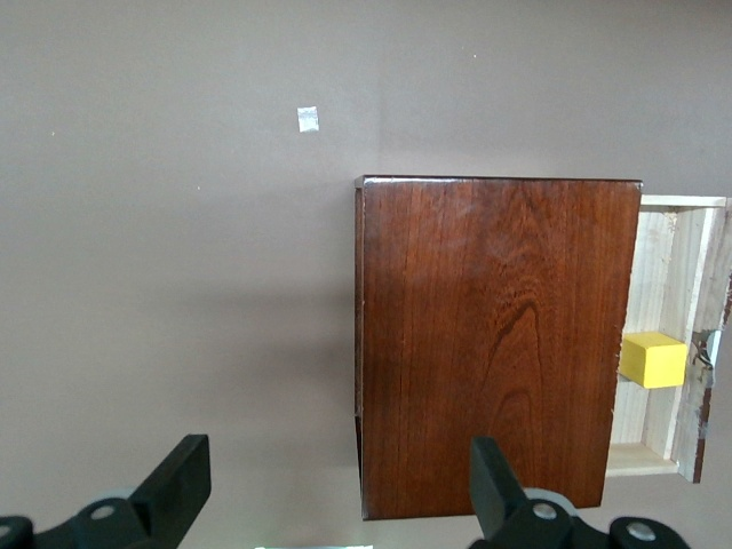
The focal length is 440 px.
Q: Estimate the distance between the camera and the block. Tell me briefly.
A: Around 49.1 centimeters.
Q: What is the distance between the camera and the spot at 88,196? Tell me briefly.
A: Its depth is about 56.3 centimeters.
Q: At which pixel can you see the drawer, and how far away, in centimetres?
A: 669,253, 51.9 centimeters
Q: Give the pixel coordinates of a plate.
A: I don't see any plate in this image.
Q: Find any box and give the pixel.
A: 492,344
Q: Estimate depth: the spot at 575,475. Tell me briefly.
A: 46.1 centimeters from the camera.
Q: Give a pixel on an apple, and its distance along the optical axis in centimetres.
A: I can't find the apple in this picture.
